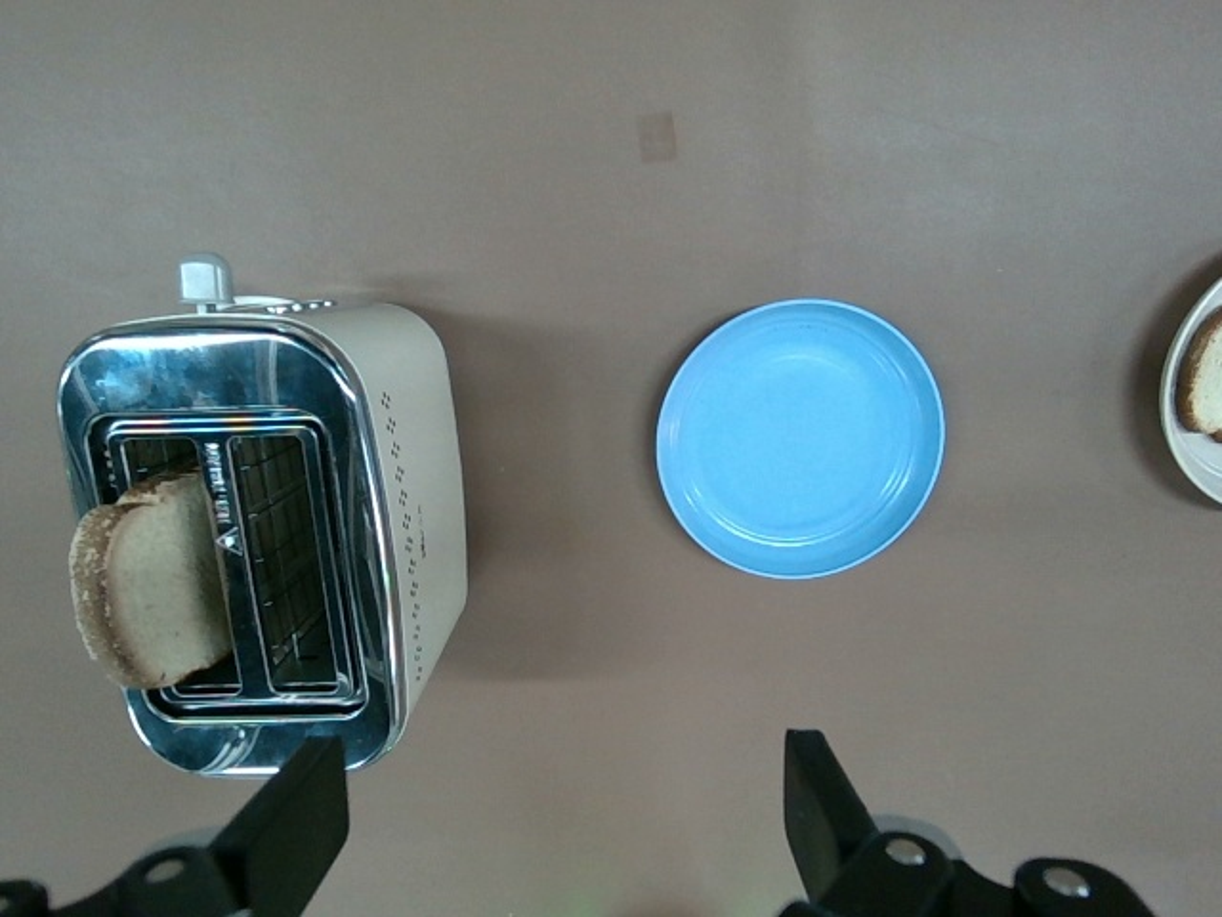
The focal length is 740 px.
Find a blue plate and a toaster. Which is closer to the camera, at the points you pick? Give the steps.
Blue plate: at (804, 421), depth ~ 52.4 cm
Toaster: at (308, 409), depth ~ 34.7 cm
Comparison: 34.7 < 52.4
Answer: toaster
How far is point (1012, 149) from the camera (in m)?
0.483
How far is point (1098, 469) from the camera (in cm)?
53.8
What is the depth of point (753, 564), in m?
0.542
